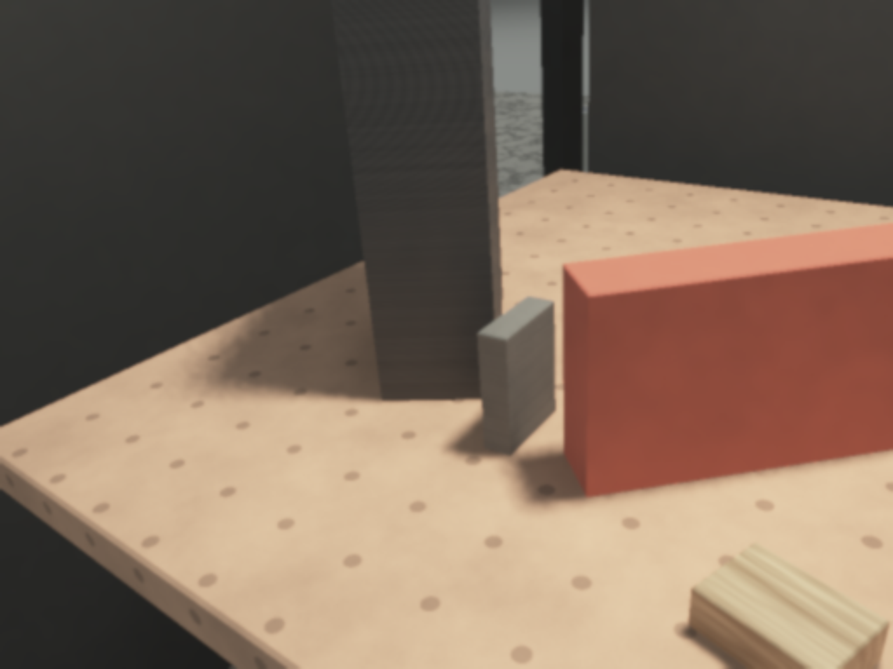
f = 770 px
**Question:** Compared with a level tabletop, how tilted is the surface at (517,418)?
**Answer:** 90 degrees

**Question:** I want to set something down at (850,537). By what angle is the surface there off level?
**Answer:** 0 degrees

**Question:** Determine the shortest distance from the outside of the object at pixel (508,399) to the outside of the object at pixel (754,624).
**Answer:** 5.1 in

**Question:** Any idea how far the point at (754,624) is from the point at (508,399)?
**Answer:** 6.2 in

